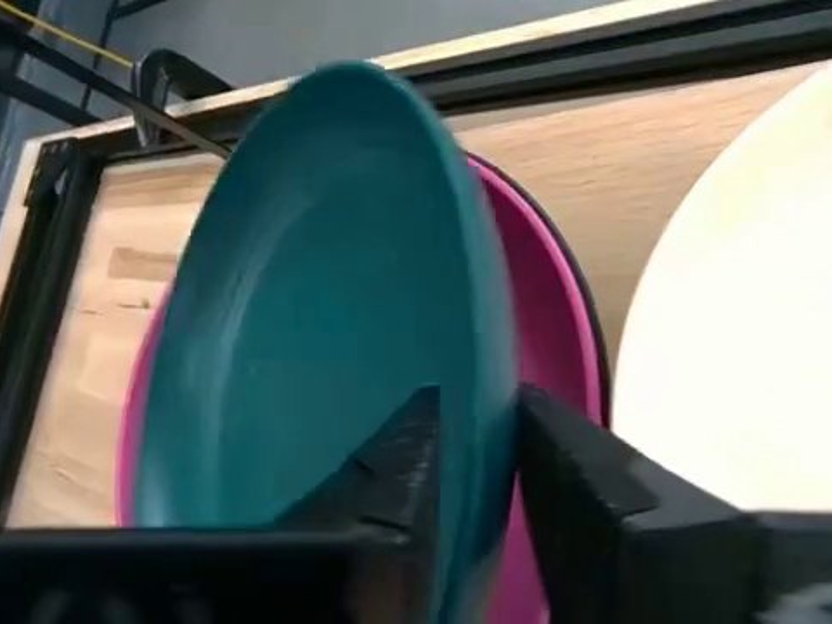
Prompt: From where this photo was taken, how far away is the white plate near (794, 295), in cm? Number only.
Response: 14.0

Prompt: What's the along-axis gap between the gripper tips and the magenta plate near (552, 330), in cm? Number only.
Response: 5.5

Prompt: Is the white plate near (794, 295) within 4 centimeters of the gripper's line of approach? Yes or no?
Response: No

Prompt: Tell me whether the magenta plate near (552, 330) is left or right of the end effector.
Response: right

